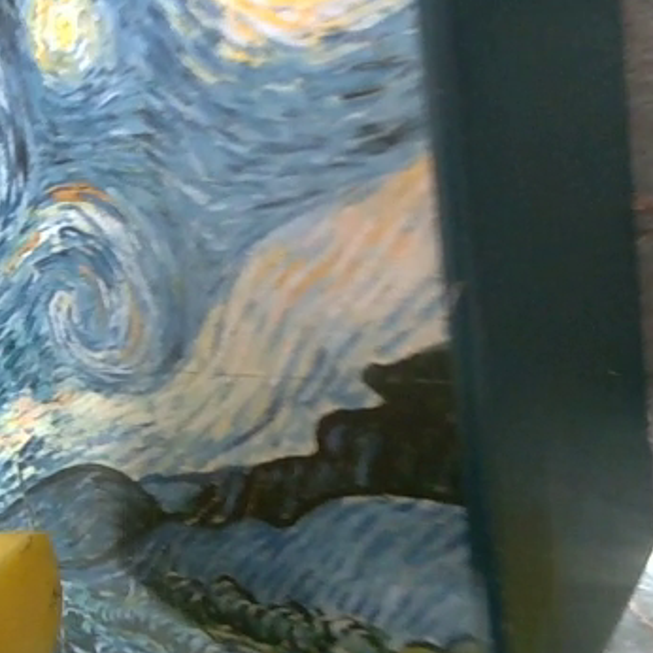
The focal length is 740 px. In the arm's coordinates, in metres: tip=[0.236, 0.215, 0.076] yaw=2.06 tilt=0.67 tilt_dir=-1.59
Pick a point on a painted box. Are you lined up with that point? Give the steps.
Painted box: at (97, 316)
Going straight down, the gripper lands at: (361, 563)
Gap right in the image: about -0.031 m
Gap up in the image: about 0.030 m
Image right, in the arm's axes = (cos(yaw), sin(yaw)) = (cos(2.06), sin(2.06)) = (-0.470, 0.883)
Image up, in the arm's axes = (-sin(yaw), cos(yaw)) = (-0.883, -0.470)
Move = gap right * image right + gap up * image up = -0.031 * (-0.470, 0.883) + 0.030 * (-0.883, -0.470) = (-0.012, -0.041) m
New position = tip + move = (0.236, 0.215) + (-0.012, -0.041) = (0.224, 0.174) m
Length of the move = sqrt((-0.012)^2 + (-0.041)^2) = 0.043 m
Lined up (within 0.02 m)? 0.043 >= 0.02, so no
